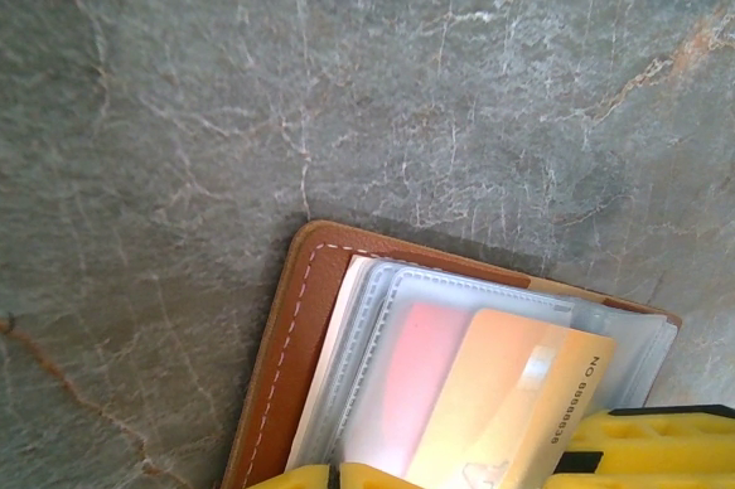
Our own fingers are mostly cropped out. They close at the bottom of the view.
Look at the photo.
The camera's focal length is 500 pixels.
- Is the gripper's aim off the red card @ (414, 372) by no more than 0.4 inches?
a) No b) Yes
- a
